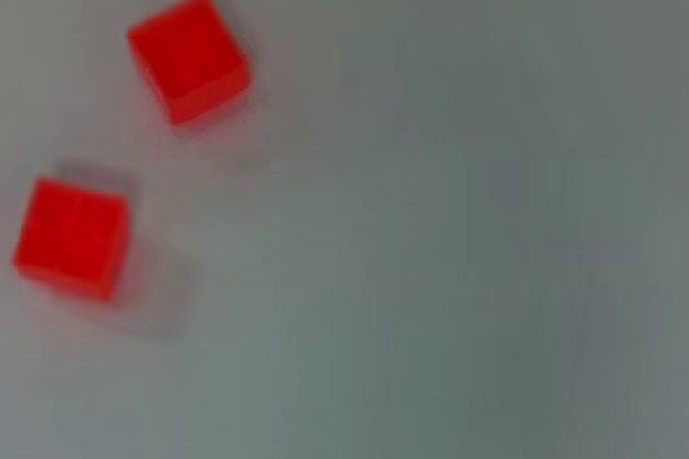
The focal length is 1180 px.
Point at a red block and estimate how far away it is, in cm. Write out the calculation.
Position in the image: (195, 65)
Edges: (166, 11), (218, 105)
Span in the image = sqrt((218 - 166)**2 + (105 - 11)**2) = 107 px
Actual span ~ 1.8 cm
Depth = focal length * actual span / span in the image = 1180 * 1.8 / 107 = 19.9 cm
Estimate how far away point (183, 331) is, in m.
0.207
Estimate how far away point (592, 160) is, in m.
0.215
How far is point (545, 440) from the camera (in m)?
0.205
